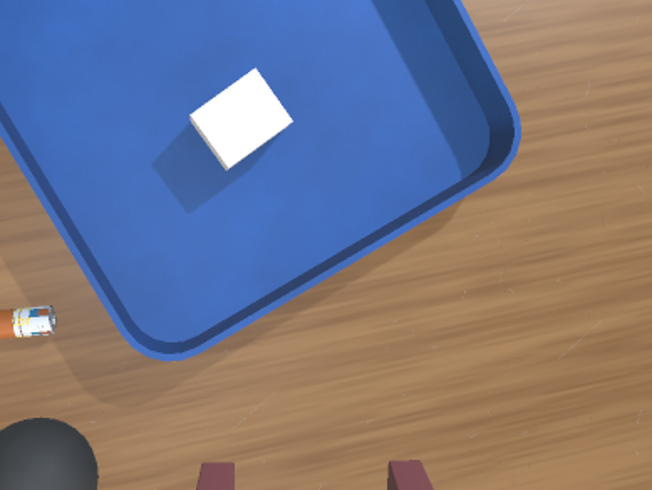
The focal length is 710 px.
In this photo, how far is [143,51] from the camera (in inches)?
13.96

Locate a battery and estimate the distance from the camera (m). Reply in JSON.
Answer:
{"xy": [0, 324], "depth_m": 0.338}

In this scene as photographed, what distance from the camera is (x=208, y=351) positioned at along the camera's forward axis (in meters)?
0.372

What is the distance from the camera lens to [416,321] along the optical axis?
0.391 metres

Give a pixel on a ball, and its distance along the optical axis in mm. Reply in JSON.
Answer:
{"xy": [34, 480], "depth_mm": 305}

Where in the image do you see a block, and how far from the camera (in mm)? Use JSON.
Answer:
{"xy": [240, 119], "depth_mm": 338}

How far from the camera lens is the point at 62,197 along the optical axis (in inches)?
13.83

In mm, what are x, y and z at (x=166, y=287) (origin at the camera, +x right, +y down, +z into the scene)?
(-82, 22, 363)

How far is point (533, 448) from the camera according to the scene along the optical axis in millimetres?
407

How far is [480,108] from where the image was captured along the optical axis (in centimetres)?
38.8

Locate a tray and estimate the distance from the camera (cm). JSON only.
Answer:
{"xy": [185, 22], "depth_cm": 35.8}

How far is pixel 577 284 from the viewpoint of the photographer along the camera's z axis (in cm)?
40.6

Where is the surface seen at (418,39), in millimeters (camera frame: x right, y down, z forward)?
(48, -107, 380)

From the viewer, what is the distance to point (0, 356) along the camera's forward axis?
353 millimetres
